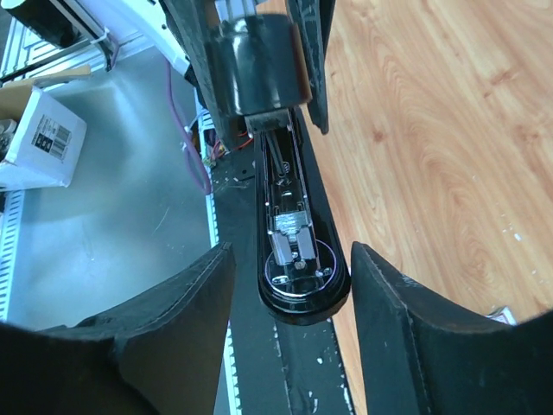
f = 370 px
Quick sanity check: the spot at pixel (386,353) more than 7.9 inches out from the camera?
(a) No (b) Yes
a
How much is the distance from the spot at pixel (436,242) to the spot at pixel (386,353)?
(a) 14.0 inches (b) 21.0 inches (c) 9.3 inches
a
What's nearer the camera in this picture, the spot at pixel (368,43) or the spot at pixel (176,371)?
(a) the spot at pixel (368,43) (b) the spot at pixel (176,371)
b
